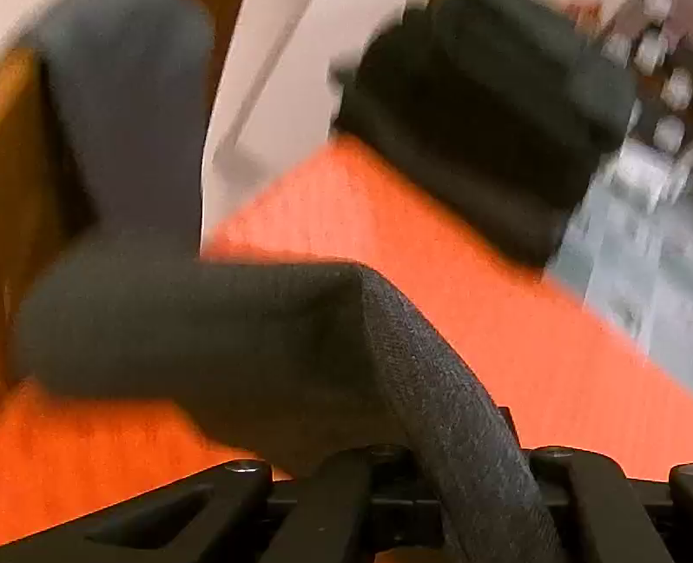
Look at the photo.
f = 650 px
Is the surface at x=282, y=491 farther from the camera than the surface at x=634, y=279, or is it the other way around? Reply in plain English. The more distant is the surface at x=634, y=279.
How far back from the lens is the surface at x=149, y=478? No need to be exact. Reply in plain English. 34 cm or so.
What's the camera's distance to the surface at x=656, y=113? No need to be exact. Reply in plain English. The camera is 98 cm from the surface at x=656, y=113.
